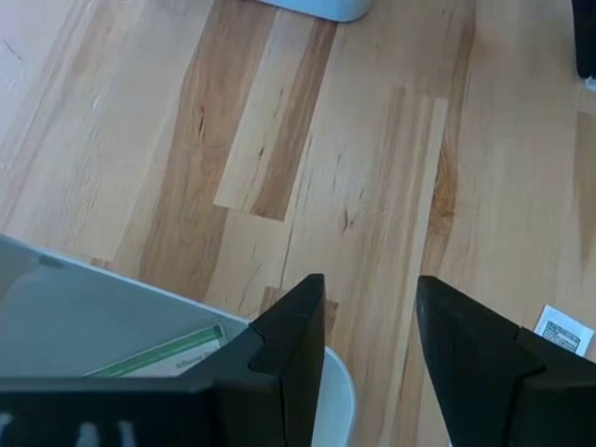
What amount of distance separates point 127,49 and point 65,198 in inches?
4.20

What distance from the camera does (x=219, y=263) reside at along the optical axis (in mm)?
241

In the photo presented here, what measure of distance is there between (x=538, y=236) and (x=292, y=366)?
0.239 metres

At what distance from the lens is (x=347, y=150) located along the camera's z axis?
10.20 inches

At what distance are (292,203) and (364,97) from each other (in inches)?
3.50

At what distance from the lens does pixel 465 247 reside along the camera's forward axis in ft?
0.794

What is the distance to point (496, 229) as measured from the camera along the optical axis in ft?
0.803

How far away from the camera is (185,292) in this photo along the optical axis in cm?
23.7

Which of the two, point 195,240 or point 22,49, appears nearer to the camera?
point 195,240

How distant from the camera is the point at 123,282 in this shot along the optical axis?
0.764ft

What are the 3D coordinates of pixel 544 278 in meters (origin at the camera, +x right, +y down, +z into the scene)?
(0.155, 0.035, 0.236)

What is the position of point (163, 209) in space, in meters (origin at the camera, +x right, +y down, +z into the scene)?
(-0.080, -0.008, 0.249)

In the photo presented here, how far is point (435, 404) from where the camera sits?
219 millimetres

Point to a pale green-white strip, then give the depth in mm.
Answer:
[159,354], 224 mm

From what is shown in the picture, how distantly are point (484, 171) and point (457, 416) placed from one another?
0.698 ft

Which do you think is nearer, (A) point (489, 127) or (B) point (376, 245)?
(B) point (376, 245)

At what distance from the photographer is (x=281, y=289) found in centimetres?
23.6
